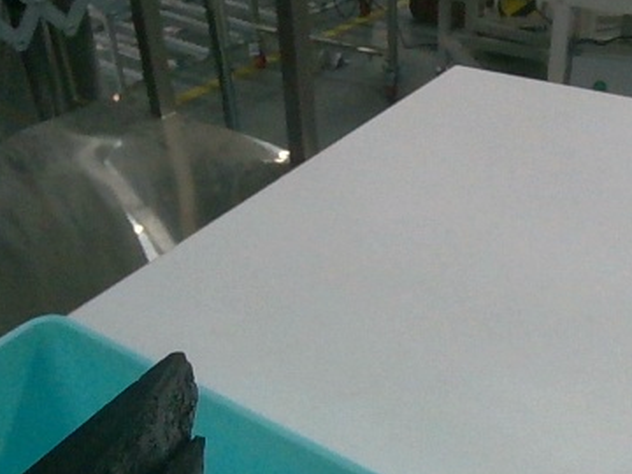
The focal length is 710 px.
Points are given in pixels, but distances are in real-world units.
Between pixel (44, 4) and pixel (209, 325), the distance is 121.5 centimeters.
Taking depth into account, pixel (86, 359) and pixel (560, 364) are 28.1 centimeters apart.
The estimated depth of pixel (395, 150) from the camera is 73.4 centimeters.
